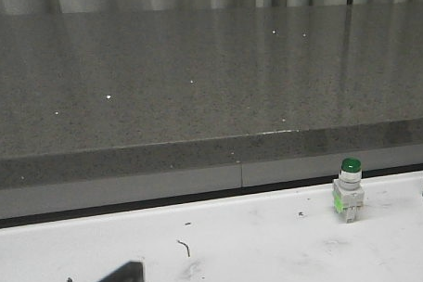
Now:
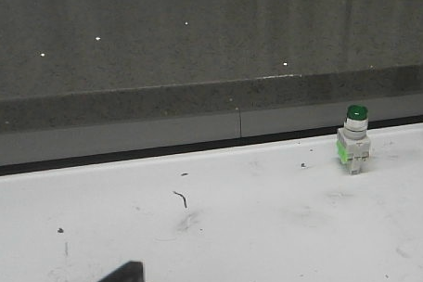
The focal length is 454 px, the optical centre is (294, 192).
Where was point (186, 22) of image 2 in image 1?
[192, 81]
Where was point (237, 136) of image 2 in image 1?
[238, 186]
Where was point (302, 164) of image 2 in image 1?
[300, 213]
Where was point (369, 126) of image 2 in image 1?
[363, 176]
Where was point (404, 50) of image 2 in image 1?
[395, 106]
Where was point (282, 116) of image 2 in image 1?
[281, 167]
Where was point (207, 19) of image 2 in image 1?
[210, 78]
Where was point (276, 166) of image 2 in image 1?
[275, 215]
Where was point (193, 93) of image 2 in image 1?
[197, 148]
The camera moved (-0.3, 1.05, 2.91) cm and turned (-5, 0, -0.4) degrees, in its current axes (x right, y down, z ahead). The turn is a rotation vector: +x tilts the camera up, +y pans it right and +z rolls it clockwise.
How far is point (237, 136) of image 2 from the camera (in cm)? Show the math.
In image 1: (238, 186)
Lens distortion: small
With the camera's turn undone = (238, 186) rotated by (5, 0, 0.4) degrees = (238, 146)
Disparity in y = 146 − 136 = 10 px
Pixels from centre = 146 − 192 = -46 px
Depth = (focal length × move down − pixels from centre × move ahead) ÷ disparity = (454 × 1.05 − (-46) × 2.91) ÷ 10 = (476.7 − (-133.86)) ÷ 10 = 610.56 ÷ 10 = 61.1 cm
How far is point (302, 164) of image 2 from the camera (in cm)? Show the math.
In image 1: (300, 213)
Lens distortion: small
With the camera's turn undone = (300, 213) rotated by (5, 0, 0.4) degrees = (300, 173)
Disparity in y = 173 − 164 = 9 px, too small to triangulate
Depth ≈ 57.2 cm
